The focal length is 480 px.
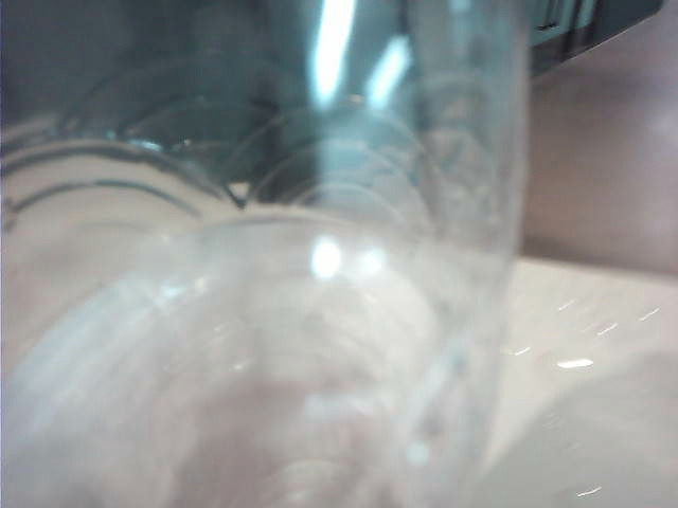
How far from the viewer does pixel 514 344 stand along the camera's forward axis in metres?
0.30

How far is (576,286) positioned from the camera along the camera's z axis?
35.0 centimetres

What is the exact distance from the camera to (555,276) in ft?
1.18

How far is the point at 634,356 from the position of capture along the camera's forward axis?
29.1 cm

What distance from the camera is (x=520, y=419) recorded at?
0.830ft

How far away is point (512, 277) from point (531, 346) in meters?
0.07

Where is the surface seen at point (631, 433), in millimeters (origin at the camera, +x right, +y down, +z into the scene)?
(145, 92, 245)

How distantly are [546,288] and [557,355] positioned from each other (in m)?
0.07

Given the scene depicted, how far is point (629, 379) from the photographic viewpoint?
0.903 feet

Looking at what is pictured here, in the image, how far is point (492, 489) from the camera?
0.22 meters

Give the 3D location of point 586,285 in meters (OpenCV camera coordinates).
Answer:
(0.175, 0.024, 0.351)

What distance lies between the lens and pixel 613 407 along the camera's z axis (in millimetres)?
259

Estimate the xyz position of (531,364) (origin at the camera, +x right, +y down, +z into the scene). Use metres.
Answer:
(0.110, 0.066, 0.286)

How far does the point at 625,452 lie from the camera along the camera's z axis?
236 mm
